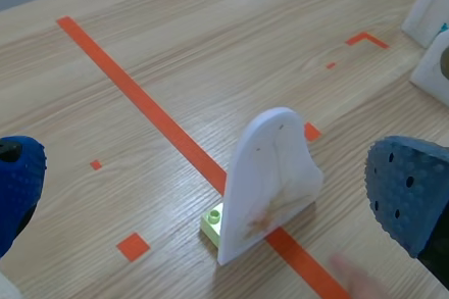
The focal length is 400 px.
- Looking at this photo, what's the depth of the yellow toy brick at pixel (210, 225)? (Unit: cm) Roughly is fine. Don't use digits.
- thirty-two centimetres
